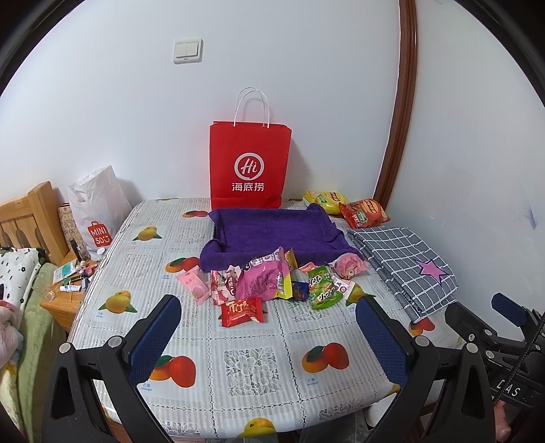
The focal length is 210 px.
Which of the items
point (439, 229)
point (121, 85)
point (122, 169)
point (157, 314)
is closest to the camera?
point (157, 314)

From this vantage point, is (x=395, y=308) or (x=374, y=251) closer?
(x=395, y=308)

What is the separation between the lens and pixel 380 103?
0.60 m

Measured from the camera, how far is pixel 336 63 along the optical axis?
0.50 meters

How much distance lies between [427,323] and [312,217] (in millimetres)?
445

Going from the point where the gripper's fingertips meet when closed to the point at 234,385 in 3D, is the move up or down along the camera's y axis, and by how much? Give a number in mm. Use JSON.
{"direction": "down", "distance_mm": 176}

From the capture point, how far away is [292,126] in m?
0.63

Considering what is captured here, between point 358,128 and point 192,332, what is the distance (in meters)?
0.81

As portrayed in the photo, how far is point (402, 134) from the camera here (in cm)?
63.8

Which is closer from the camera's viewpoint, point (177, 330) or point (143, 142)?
point (177, 330)

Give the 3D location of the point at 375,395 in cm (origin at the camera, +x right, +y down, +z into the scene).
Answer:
(16.8, 25.2, 22.6)

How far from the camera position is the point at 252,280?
1.190 ft

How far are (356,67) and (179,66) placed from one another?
586 millimetres

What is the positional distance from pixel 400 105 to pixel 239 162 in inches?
26.44

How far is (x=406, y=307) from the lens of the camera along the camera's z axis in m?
0.36

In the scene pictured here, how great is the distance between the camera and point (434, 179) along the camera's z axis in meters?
0.55

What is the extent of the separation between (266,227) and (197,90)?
18.77 inches

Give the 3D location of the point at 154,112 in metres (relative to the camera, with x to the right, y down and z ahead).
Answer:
(-0.360, -0.389, 0.507)

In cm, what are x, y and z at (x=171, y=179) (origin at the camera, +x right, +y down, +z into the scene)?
(-33.9, -19.7, 65.6)

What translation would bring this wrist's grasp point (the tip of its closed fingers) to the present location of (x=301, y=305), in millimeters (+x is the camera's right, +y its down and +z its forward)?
(62, 96, 247)

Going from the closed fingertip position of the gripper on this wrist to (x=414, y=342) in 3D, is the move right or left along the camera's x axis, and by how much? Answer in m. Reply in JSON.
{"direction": "right", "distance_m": 0.060}

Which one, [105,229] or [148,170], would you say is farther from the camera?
[148,170]

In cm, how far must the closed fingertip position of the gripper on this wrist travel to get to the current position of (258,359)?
21.3

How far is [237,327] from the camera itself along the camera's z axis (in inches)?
12.68

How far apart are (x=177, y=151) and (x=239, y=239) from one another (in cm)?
37.4

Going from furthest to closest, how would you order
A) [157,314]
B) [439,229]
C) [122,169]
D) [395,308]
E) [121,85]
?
[122,169] → [439,229] → [121,85] → [395,308] → [157,314]

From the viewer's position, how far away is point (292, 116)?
60.4 cm
